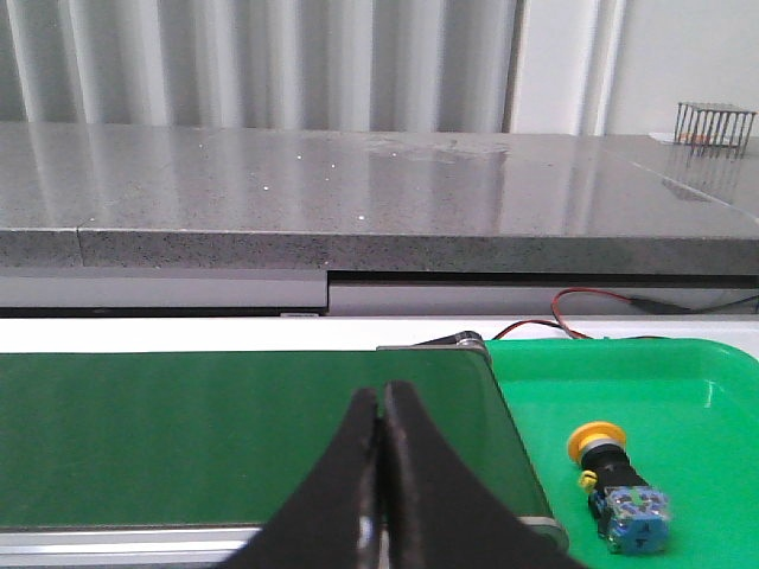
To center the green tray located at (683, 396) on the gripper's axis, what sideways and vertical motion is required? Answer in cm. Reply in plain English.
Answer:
Go 24.3 centimeters right and 19.1 centimeters down.
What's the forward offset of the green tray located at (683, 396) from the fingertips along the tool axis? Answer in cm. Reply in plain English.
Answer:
About 31.3 centimeters.
